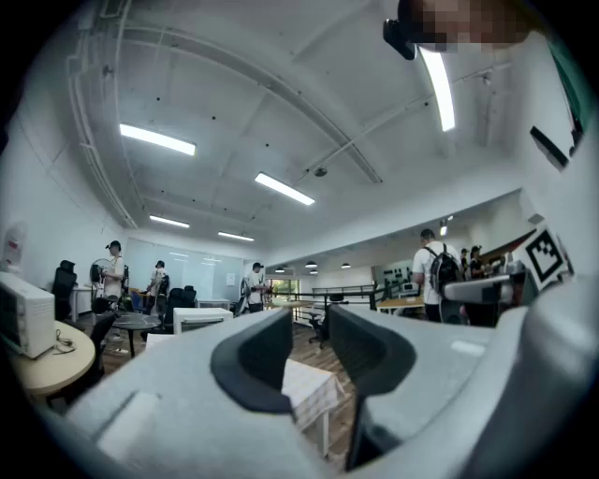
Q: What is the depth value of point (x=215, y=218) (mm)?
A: 4541 millimeters
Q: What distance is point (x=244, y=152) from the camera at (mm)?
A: 2443 millimeters
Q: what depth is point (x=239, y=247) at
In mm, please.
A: 5305 millimeters
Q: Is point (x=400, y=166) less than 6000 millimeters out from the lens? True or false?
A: True
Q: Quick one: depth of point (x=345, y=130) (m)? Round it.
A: 1.90 meters
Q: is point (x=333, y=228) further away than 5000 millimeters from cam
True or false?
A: False
